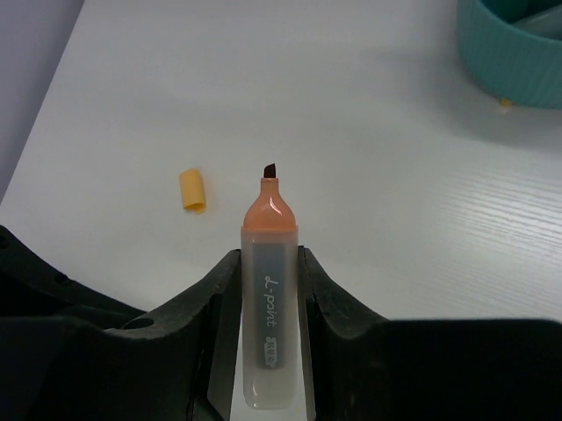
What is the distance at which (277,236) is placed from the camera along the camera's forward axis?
5.35 inches

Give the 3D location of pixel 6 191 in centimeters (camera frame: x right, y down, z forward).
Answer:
(-41.3, -3.2, 51.3)

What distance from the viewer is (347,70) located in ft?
1.083

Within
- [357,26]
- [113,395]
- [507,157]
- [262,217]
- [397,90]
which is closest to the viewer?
[113,395]

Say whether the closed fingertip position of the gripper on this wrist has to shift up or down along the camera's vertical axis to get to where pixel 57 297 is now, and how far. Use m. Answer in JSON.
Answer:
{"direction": "down", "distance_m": 0.021}

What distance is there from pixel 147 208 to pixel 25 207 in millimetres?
230

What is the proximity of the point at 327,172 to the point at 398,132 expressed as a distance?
6.9 cm

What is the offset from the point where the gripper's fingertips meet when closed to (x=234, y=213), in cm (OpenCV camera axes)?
(-4.2, -1.9, 19.5)

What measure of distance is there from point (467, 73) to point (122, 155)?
1.252ft

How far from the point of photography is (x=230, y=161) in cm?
36.0

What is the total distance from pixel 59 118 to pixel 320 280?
0.538 m

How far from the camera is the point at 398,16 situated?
32.2 cm

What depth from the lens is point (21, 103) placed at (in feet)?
1.690

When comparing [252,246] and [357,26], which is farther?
[357,26]

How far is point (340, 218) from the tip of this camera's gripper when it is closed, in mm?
162

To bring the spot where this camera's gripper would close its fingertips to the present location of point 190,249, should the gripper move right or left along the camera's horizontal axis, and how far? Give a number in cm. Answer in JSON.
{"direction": "left", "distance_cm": 9.0}

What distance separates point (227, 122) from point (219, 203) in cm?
9.0

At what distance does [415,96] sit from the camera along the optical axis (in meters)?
0.298

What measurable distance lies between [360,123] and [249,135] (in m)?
0.113

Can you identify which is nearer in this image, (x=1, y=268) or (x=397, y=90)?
(x=1, y=268)

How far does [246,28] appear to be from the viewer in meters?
0.392

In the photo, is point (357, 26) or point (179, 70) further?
point (179, 70)

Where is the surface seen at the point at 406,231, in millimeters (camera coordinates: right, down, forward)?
(99, 15, 278)

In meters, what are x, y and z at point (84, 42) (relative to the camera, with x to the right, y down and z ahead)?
(-0.297, -0.256, 0.514)

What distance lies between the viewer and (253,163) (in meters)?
0.348

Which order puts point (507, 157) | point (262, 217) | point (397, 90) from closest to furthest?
point (262, 217) < point (507, 157) < point (397, 90)

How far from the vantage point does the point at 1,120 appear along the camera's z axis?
502 millimetres
